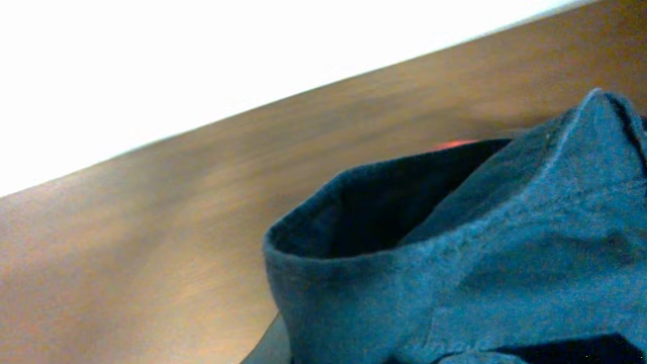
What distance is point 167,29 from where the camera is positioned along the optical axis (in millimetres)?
358

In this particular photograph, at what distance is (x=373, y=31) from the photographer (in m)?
0.409

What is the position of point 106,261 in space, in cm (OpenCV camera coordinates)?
(-30.6, 11.5, 46.6)

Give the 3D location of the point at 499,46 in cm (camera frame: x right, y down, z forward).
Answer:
(24.3, -18.2, 44.0)

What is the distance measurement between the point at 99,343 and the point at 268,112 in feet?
1.267

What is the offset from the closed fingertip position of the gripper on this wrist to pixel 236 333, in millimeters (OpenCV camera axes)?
(-102, 149, 300)

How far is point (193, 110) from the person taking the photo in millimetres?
493

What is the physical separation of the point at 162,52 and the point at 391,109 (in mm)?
295

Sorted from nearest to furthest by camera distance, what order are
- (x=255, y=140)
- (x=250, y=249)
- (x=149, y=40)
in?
(x=149, y=40)
(x=250, y=249)
(x=255, y=140)

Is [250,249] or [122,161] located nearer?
[250,249]

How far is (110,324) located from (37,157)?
0.308m

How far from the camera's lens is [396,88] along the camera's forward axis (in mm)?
454

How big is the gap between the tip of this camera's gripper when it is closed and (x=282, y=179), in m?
0.358

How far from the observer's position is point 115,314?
0.436 metres

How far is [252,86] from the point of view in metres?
0.463

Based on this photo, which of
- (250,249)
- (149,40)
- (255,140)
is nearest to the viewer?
(149,40)

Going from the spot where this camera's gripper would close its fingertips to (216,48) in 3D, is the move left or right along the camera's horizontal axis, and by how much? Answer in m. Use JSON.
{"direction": "left", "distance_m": 0.124}

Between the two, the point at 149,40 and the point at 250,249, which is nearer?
the point at 149,40

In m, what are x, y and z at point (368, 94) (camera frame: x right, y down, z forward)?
(0.067, -0.121, 0.461)

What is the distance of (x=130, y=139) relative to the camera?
528 millimetres

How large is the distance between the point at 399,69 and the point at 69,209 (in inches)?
21.60

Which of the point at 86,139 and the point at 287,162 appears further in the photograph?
the point at 86,139

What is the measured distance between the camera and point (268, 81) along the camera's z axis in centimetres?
45.9

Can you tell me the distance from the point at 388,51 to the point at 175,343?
1.543 ft

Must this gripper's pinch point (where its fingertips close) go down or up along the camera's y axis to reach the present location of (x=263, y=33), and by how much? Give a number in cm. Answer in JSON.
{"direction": "up", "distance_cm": 20.8}

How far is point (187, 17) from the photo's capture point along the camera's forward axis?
0.347 m

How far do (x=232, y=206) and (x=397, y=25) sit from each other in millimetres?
319
